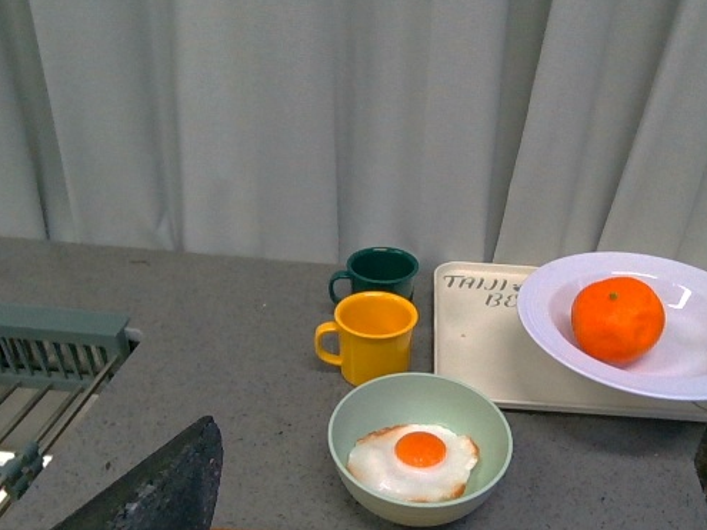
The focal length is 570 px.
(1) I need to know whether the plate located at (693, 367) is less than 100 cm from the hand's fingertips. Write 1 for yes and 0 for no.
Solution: 1
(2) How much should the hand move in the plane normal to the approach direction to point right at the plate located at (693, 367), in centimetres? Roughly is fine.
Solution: 24 right, then 20 down
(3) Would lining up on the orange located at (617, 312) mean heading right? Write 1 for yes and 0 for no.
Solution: 1
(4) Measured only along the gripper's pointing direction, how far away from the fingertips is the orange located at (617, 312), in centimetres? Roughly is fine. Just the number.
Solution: 35
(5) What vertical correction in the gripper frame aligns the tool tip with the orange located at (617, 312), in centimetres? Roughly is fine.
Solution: 16 down
